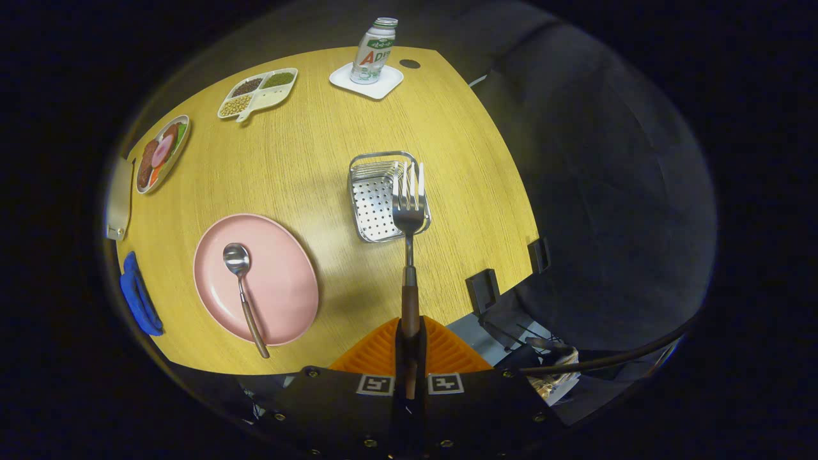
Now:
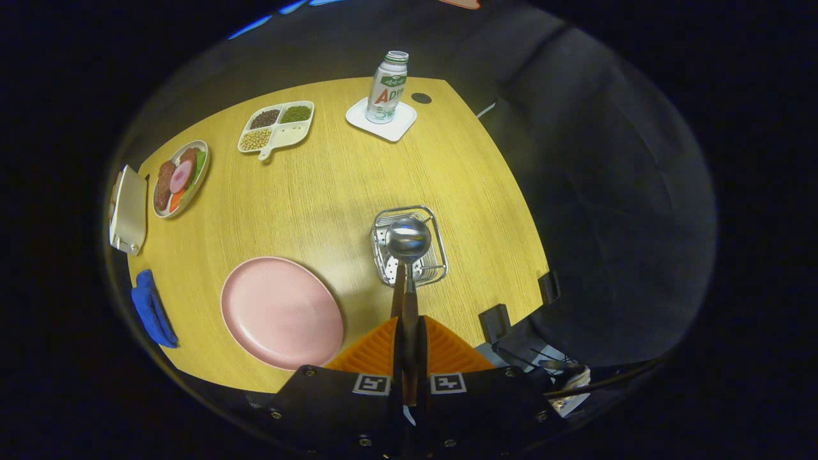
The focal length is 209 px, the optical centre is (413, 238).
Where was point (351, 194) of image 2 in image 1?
[330, 149]
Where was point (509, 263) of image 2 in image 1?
[498, 225]
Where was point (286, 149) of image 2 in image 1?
[265, 111]
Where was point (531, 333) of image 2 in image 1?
[517, 308]
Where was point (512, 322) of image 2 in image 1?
[501, 290]
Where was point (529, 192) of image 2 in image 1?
[518, 161]
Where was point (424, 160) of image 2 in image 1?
[409, 117]
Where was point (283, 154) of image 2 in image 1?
[262, 115]
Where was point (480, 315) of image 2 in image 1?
[468, 281]
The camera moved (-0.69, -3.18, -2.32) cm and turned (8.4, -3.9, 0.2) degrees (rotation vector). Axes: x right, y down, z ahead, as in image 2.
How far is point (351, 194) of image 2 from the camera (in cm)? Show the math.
Same point in image 1: (330, 149)
Lens distortion: too large to triangulate
Estimated depth ~ 33.2 cm
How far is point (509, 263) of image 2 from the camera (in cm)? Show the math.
Same point in image 1: (498, 225)
Lens distortion: too large to triangulate
Estimated depth ~ 37.7 cm
